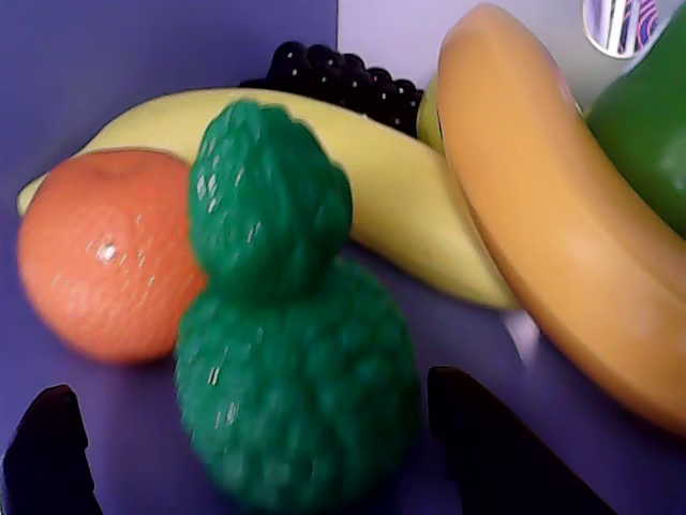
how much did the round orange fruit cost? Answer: can't tell from a photo
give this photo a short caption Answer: assorted toy fruit in front of a gripper
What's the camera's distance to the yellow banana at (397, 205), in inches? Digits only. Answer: 7.1
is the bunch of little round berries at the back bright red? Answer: no, the bunch at the back is very dark, almost black.
